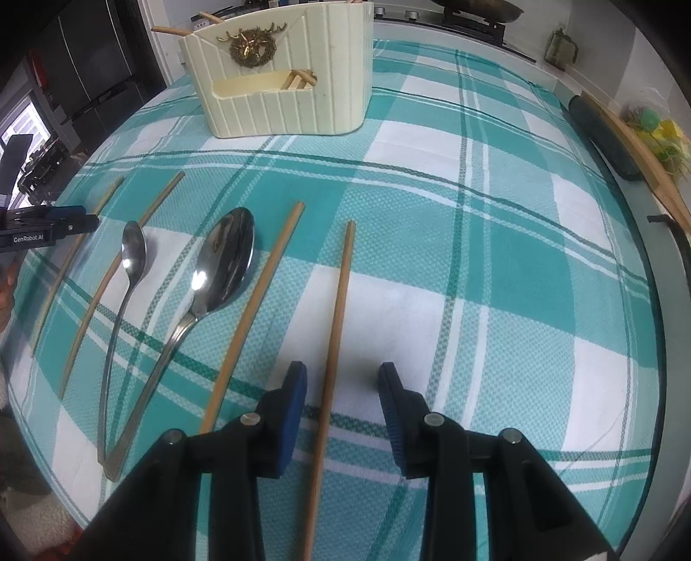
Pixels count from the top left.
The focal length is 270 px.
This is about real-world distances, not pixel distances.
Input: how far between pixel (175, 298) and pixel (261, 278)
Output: Approximately 6.1 cm.
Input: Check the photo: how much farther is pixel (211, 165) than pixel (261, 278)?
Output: Pixel (211, 165) is farther by 5.1 cm.
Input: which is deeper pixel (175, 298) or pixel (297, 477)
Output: That's pixel (175, 298).
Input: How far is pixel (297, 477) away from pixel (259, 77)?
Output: That's roughly 27.3 cm.
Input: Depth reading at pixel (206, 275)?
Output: Estimated at 13.4 cm.
